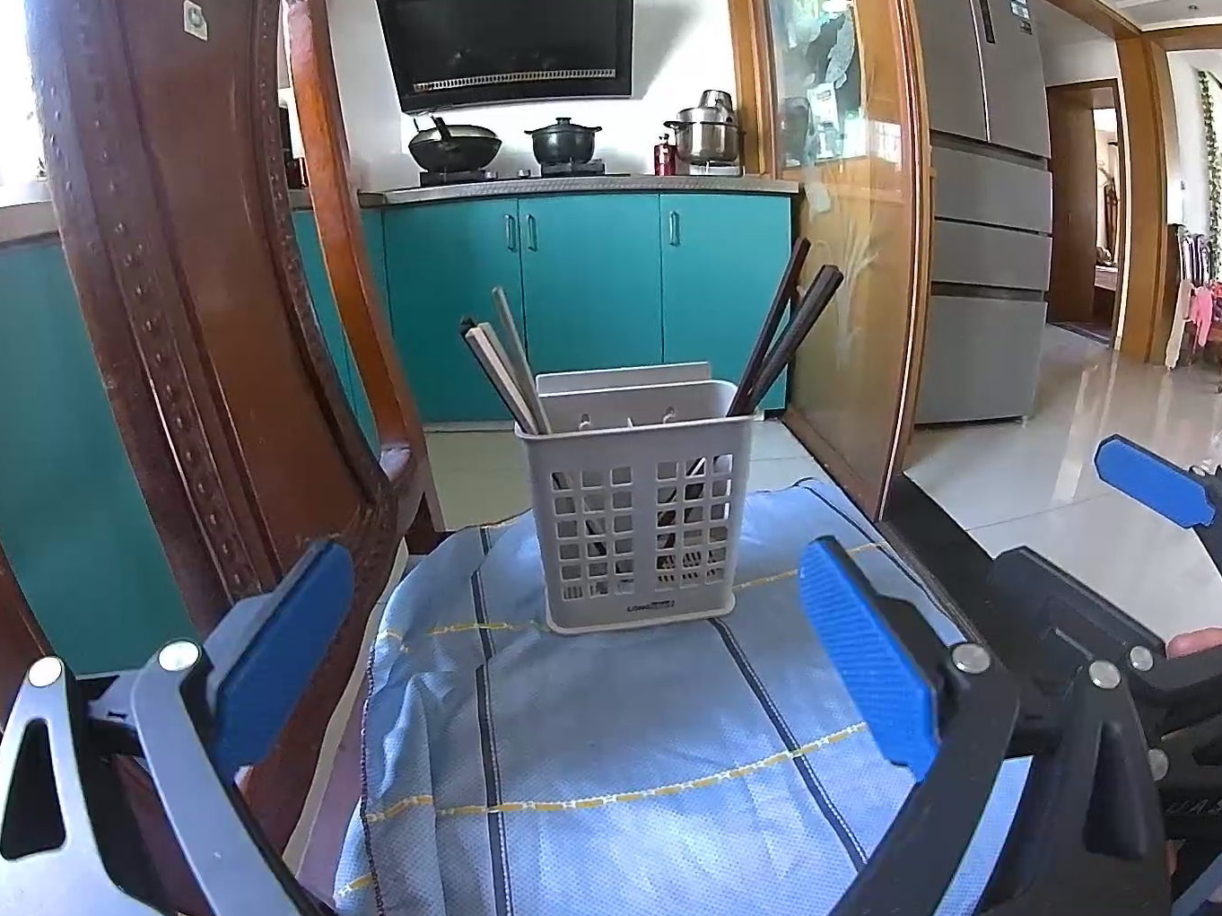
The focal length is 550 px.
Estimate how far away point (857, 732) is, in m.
0.243
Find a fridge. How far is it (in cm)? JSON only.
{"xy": [983, 187], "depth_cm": 134.6}
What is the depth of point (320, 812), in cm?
20.0
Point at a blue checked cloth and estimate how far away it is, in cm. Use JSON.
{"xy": [643, 761], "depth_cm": 25.2}
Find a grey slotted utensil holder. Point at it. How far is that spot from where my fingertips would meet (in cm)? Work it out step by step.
Where the fingertips would meet: pixel (573, 532), depth ≈ 13.1 cm
Grey slotted utensil holder: pixel (641, 505), depth ≈ 33.2 cm
Forward = object depth - fingertip depth = 33.2 - 13.1 = 20.1 cm
Right of the fingertips ≈ 4.1 cm
Down from the fingertips ≈ 3.7 cm
Total distance = √(forward² + right² + down²) = √(20.1² + 4.1² + 3.7²) = 20.8 cm
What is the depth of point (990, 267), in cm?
142.9
